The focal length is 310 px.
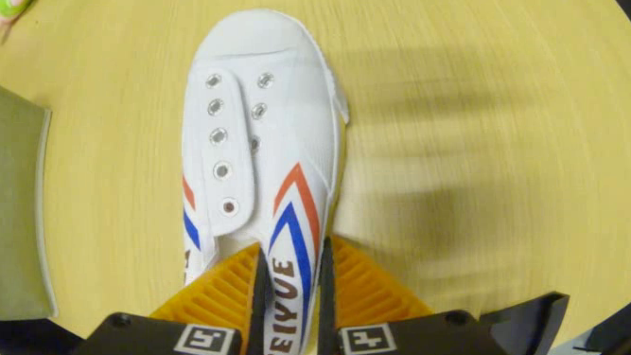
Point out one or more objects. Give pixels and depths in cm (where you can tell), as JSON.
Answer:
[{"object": "wooden table", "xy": [482, 62], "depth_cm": 16.7}, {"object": "white canvas shoe", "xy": [260, 138]}]

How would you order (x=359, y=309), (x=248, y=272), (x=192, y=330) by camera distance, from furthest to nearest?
(x=248, y=272), (x=359, y=309), (x=192, y=330)

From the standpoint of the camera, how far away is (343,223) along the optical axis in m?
0.166

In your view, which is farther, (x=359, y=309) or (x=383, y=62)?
(x=383, y=62)

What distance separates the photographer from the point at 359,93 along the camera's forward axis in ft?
0.582

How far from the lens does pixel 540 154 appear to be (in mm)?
151

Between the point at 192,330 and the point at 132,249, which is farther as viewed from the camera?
the point at 132,249

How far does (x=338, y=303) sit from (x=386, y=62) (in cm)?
15.9

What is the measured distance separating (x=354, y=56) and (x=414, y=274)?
0.514 feet

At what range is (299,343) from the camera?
0.126 metres

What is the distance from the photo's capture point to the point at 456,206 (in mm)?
157

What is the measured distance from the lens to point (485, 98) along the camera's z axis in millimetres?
163

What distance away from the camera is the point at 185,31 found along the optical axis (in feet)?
0.698

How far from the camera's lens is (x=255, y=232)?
13.8cm

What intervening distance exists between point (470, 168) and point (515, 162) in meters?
0.031

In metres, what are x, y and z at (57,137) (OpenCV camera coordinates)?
(-0.256, -0.030, 0.220)

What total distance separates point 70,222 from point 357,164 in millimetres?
242

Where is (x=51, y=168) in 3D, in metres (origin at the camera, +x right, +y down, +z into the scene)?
(-0.255, 0.007, 0.215)
